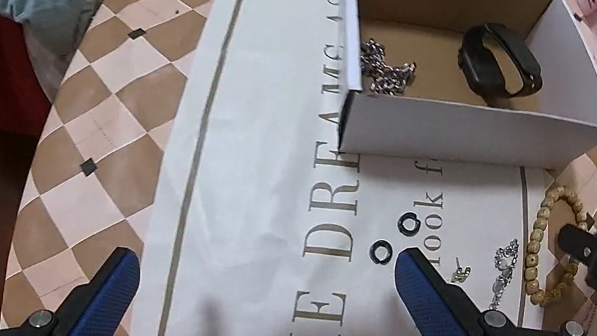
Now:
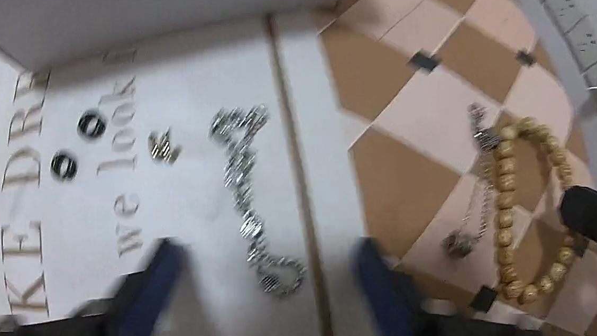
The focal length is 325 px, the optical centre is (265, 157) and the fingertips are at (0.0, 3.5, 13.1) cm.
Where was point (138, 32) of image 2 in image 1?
[443, 155]
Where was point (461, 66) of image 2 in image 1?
out of view
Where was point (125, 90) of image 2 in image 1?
[434, 201]
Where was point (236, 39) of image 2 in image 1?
[504, 182]
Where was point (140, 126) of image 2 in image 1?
[444, 236]
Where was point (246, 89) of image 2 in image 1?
[510, 225]
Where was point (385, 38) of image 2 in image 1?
[575, 199]
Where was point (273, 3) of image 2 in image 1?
[527, 163]
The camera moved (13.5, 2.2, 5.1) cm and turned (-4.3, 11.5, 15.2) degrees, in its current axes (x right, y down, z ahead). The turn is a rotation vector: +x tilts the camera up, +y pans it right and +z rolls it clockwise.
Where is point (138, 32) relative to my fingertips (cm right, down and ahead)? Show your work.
Same point in image 1: (443, 155)
Lens distortion: too large to triangulate
Depth ≈ 14.3 cm
Right of the camera ≈ -6.2 cm
Down from the camera ≈ -6.1 cm
Offset = (right, down, depth) - fingertips = (-6.2, -6.1, 14.3) - (0.0, 3.5, 13.1) = (-6.2, -9.6, 1.2) cm
If I closed now, would that point be between the fingertips? no
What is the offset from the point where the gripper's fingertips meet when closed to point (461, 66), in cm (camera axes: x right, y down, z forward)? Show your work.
Same point in image 1: out of view, so can't triangulate
Depth ≈ 14.7 cm
Right of the camera ≈ 10.6 cm
Down from the camera ≈ -4.9 cm
Offset = (right, down, depth) - fingertips = (10.6, -4.9, 14.7) - (0.0, 3.5, 13.1) = (10.6, -8.4, 1.6) cm
If I closed now, would that point be between the fingertips? no
